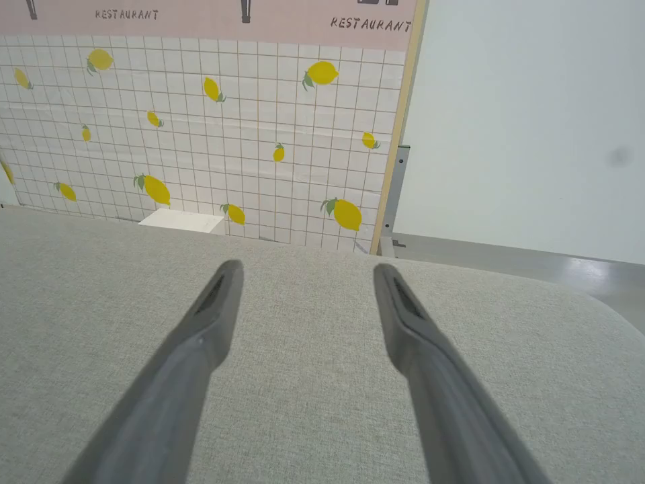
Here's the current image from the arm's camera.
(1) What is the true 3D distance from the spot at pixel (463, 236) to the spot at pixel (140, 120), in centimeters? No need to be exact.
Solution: 106 cm
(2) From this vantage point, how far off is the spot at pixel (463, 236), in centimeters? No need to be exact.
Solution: 114 cm
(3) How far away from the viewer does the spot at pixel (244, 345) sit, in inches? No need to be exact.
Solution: 11 in
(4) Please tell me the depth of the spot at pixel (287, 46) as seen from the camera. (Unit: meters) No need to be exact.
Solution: 0.76 m
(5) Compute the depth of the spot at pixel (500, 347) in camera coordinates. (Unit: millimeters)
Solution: 328 mm
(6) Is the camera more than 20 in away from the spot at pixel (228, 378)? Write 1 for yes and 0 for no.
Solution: 0
